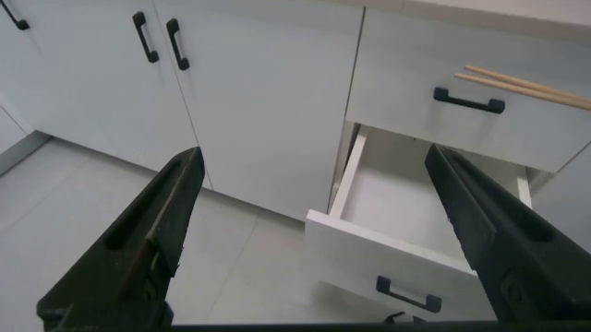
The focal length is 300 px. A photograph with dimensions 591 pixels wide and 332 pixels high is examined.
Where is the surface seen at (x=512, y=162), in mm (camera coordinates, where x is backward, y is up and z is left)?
(-540, 10, -402)

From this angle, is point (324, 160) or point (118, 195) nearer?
point (324, 160)

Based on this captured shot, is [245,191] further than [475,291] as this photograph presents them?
Yes

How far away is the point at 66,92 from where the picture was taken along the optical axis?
3.000 feet

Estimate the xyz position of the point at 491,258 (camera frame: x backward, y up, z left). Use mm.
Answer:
(-87, -26, -58)

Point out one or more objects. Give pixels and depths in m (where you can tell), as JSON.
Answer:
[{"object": "chopsticks", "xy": [518, 83]}, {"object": "drawer", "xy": [388, 244], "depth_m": 0.436}]

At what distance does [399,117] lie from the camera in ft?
1.834

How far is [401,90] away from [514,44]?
0.545 ft

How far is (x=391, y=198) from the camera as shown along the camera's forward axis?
698 millimetres

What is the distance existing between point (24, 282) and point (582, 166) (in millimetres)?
1431

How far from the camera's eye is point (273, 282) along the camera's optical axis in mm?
935

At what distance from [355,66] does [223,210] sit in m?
0.748

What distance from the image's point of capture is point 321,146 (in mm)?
689

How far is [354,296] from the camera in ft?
2.974

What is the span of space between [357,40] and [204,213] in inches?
32.22

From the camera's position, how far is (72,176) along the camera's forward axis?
118.5 centimetres

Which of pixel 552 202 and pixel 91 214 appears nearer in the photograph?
pixel 552 202

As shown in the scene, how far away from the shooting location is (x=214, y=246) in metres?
1.009
